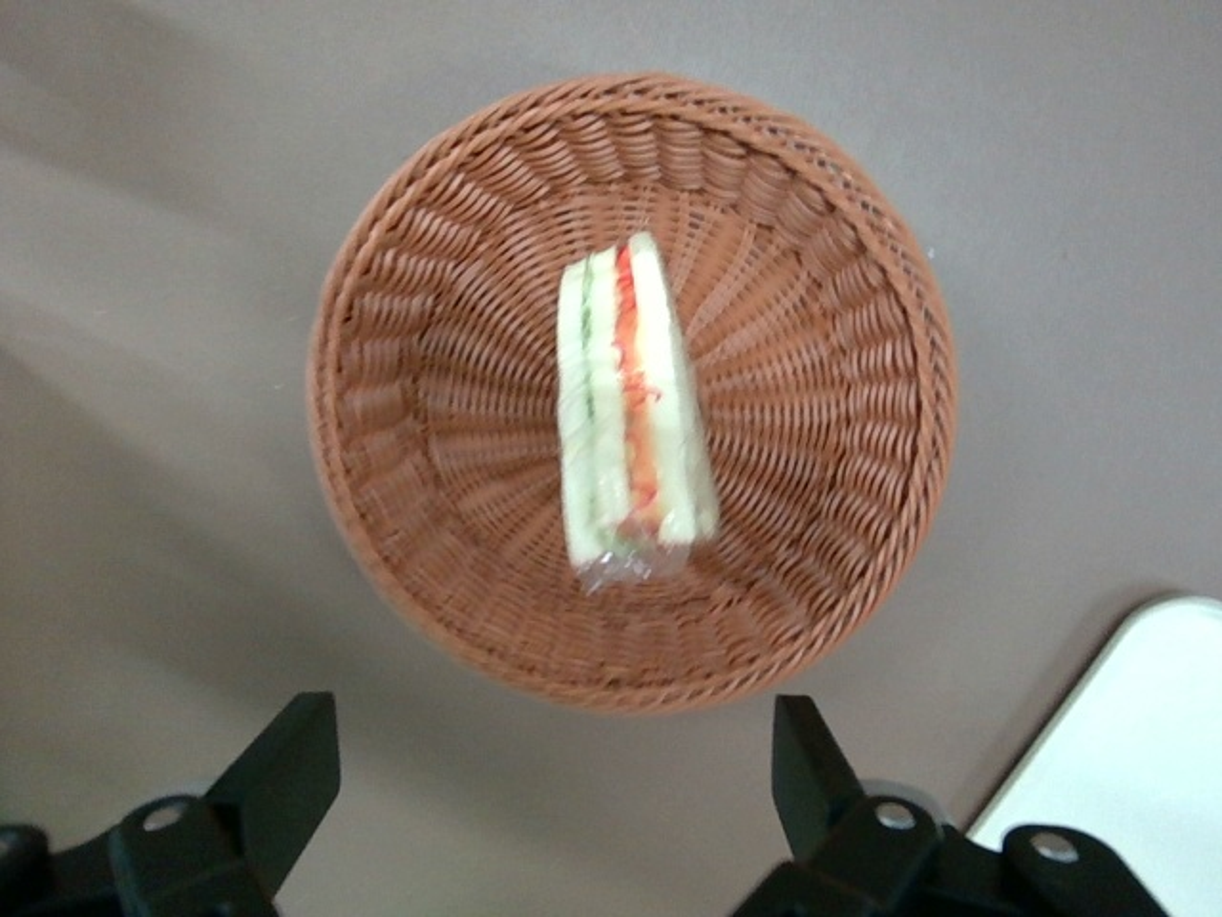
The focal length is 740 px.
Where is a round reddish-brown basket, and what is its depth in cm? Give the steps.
Location: (422, 251)
Endpoints: (310, 392), (955, 392)
Apparent span = 955 − 310 = 645 px
Physical span ≈ 28.9 cm
Depth = focal length × physical span / apparent span = 740 × 28.9 / 645 = 33.2 cm
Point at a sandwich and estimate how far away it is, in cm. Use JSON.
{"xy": [631, 423], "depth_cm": 28.2}
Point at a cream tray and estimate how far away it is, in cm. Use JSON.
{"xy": [1146, 746], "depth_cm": 41.2}
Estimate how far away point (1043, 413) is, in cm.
36.9
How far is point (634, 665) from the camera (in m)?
0.383
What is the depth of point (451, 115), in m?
0.355
